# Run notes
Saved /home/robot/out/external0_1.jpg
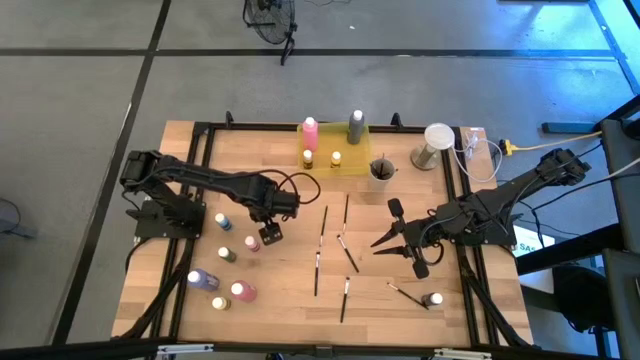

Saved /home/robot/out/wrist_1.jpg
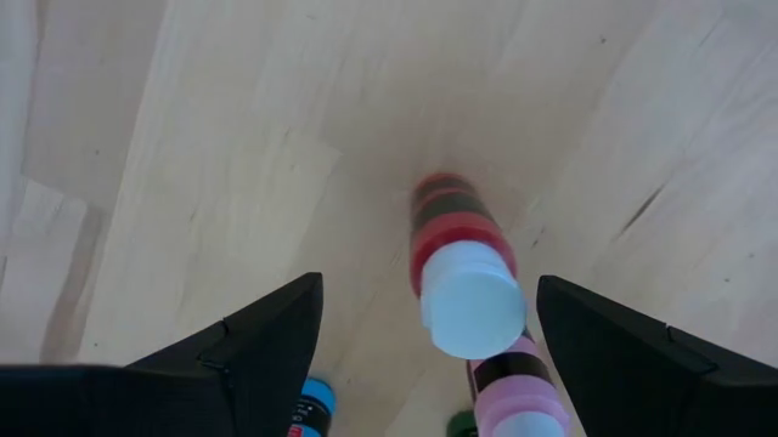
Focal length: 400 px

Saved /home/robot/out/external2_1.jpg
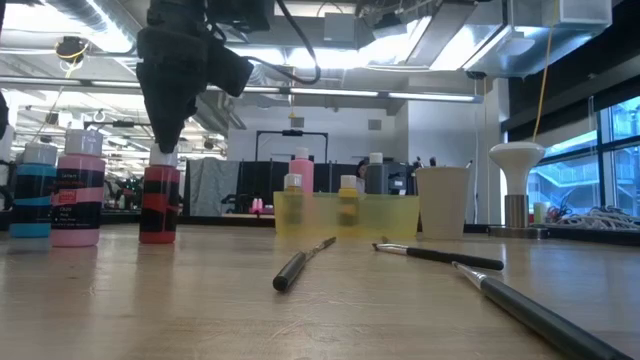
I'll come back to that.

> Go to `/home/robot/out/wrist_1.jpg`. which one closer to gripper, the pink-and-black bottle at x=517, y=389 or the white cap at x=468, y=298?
The white cap.
